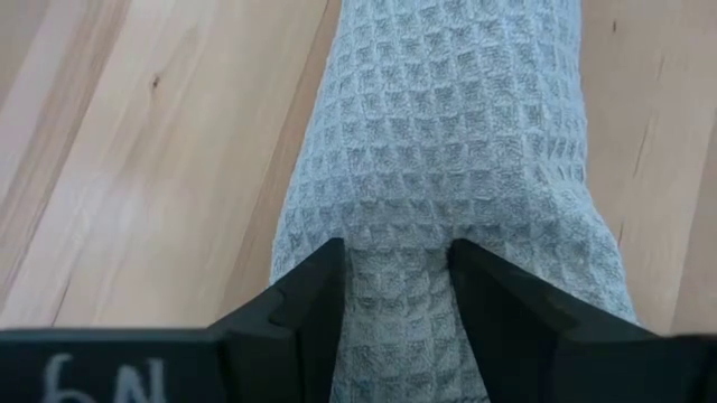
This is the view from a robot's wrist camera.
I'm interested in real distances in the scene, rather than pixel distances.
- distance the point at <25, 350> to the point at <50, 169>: 17 centimeters
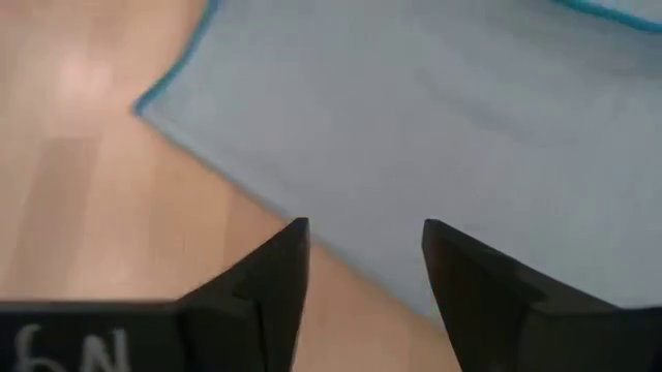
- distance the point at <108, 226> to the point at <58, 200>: 4 centimeters
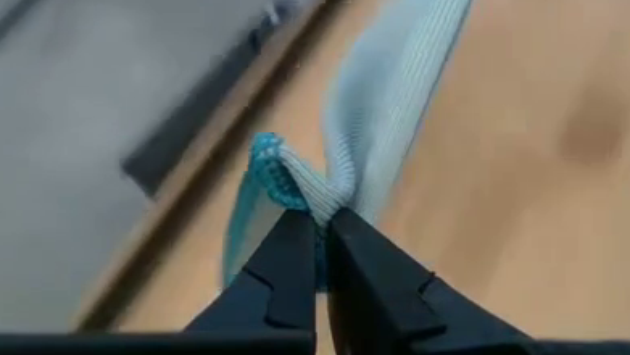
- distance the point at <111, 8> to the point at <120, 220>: 68 centimeters
